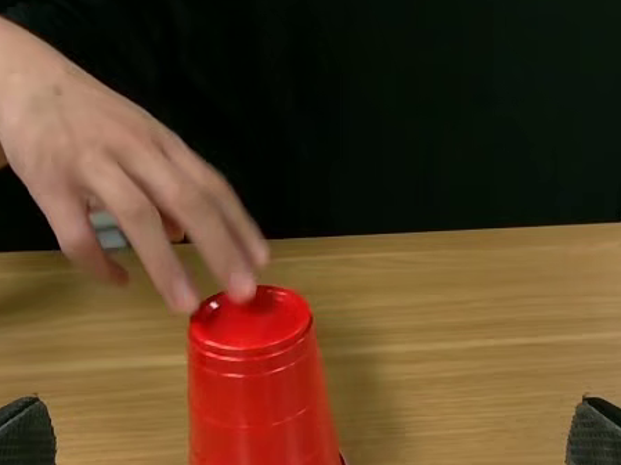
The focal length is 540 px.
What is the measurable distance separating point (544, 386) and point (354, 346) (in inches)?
5.67

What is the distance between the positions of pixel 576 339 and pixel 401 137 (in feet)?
1.492

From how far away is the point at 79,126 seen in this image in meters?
0.272

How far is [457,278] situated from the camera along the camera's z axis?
541 mm

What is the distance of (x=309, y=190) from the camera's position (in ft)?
2.561

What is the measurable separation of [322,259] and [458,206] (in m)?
0.384

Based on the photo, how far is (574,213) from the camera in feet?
3.166

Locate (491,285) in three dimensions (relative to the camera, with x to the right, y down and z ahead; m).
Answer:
(0.177, 0.052, 0.526)

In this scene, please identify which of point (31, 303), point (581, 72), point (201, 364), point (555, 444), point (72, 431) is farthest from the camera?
point (581, 72)

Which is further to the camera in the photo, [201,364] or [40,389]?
[40,389]

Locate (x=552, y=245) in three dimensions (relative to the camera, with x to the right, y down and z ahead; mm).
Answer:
(272, 15, 603)

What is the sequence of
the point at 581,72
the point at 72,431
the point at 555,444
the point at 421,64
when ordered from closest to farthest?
the point at 555,444
the point at 72,431
the point at 421,64
the point at 581,72

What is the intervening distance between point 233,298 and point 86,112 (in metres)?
0.123

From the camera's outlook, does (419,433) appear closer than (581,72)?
Yes

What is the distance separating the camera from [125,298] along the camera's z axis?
0.530m

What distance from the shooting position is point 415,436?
34.7cm

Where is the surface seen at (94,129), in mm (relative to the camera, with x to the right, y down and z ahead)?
(-110, -53, 272)

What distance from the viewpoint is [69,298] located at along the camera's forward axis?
53.4 centimetres

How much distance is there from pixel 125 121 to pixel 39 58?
2.56 inches

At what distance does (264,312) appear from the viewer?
277 millimetres

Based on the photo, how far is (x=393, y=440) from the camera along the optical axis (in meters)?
0.344

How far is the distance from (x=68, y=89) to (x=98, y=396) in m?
0.227
